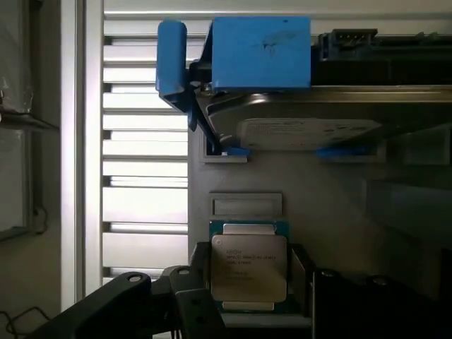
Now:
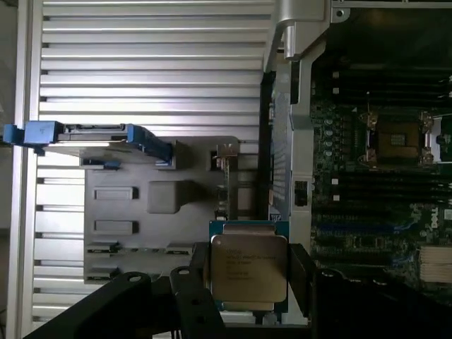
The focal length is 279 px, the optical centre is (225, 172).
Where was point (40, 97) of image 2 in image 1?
[104, 37]
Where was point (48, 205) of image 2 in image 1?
[122, 223]
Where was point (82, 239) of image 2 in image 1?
hidden
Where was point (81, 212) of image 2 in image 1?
[181, 234]
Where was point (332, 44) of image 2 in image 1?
out of view
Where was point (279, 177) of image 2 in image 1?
out of view
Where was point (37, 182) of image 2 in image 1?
[102, 184]
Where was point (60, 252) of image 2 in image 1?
hidden
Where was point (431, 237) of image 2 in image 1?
out of view
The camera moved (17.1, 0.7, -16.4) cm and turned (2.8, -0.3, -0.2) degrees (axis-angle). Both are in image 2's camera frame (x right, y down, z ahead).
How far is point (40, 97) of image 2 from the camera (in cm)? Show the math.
Match in image 1: (104, 37)
Lens distortion: small
With the camera's turn undone = (104, 37) rotated by (-2.8, 0.3, 0.2) degrees = (109, 53)
Shift in x = 109 − 40 = 69 px
Pixels from centre = 109 − 225 = -116 px
Depth = (focal length × move right − pixels from centre × move ahead) / shift = (279 × 17.1 − (-116) × (-16.4)) / 69 = (4770.9 − 1902.4) / 69 = 2868.5 / 69 = 41.6 cm
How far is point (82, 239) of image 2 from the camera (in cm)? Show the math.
Match in image 1: hidden, so can't triangulate
Depth by eye ≈ 39.8 cm
